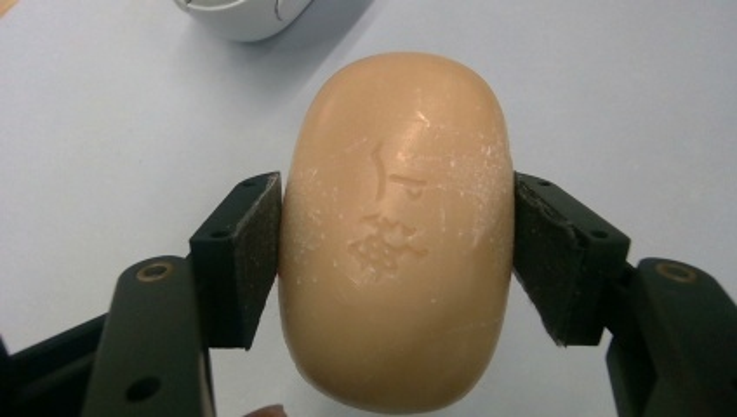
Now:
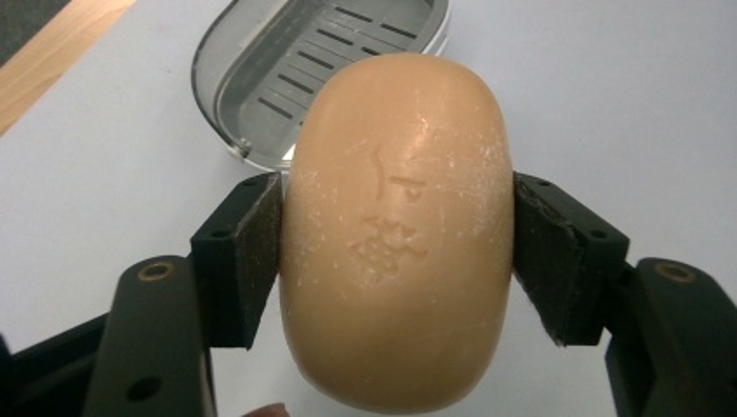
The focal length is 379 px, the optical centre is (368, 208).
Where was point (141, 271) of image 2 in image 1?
on the gripper
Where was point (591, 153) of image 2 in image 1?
[514, 27]
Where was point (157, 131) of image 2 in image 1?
[126, 19]
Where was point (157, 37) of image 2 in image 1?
out of view
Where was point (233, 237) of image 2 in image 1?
on the gripper
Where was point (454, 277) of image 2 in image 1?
moved
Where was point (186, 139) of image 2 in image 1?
[152, 26]
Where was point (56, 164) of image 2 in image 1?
[36, 48]
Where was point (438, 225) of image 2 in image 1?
moved
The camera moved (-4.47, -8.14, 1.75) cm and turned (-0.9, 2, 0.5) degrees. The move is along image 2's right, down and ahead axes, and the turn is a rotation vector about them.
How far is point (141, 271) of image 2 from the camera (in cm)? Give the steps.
Same point in image 1: it moves with the camera, so can't triangulate
Depth by eye ≈ 7.2 cm
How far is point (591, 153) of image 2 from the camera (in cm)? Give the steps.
Same point in image 1: (514, 27)
Lens distortion: small
Without the rotation = (514, 27) rotated by (0.9, -2, -0.5) degrees = (498, 21)
Disparity in y = 21 - 153 = -132 px
Pixels from centre = 21 - 208 = -187 px
Depth = (focal length · move down - pixels from centre · move ahead) / disparity = (379 · (-8.14) - (-187) · 1.75) / (-132) = (-3085.06 - (-327.25)) / (-132) = -2757.81 / (-132) = 20.9 cm
